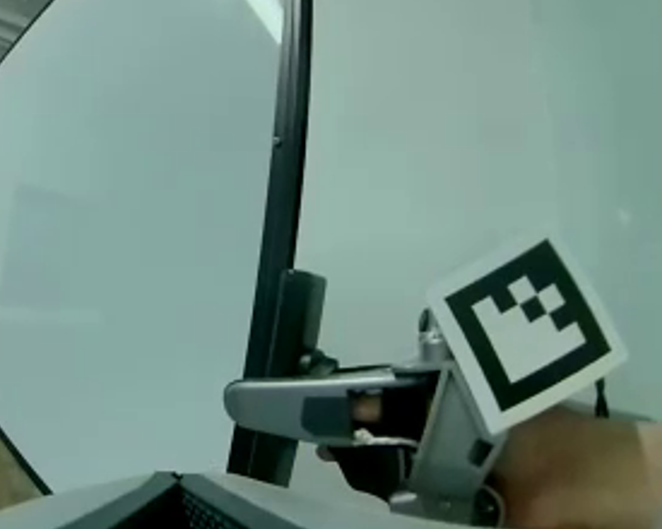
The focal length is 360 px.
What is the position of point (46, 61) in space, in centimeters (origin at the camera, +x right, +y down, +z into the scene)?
(-47.8, -40.5, 49.0)

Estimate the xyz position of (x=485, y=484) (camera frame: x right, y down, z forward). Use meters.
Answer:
(0.079, 0.098, 0.163)

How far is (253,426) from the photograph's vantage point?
198mm

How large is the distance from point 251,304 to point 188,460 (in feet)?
0.42

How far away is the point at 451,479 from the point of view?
0.16 m

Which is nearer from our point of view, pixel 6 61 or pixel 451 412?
pixel 451 412

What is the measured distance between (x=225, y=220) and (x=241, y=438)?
0.15 meters

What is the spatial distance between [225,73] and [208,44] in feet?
0.15

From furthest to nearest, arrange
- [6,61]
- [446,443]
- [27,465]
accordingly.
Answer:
[6,61], [27,465], [446,443]

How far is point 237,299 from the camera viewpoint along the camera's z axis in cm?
24.0

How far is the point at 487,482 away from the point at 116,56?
524 mm

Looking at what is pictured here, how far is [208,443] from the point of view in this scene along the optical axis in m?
0.23

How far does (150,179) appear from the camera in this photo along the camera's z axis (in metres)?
0.30

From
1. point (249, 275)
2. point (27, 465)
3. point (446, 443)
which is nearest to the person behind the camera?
point (446, 443)

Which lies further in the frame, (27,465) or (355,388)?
(27,465)

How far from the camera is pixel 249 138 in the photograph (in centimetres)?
25.5

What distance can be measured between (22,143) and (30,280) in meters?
0.29

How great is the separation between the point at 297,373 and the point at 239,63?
23.8 centimetres

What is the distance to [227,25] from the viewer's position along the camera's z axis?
0.932 feet

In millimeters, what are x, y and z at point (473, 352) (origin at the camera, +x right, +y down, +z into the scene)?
(64, 37, 166)

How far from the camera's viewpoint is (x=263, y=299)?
0.23 m

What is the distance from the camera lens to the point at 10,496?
39.74 inches

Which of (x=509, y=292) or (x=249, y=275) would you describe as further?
(x=249, y=275)
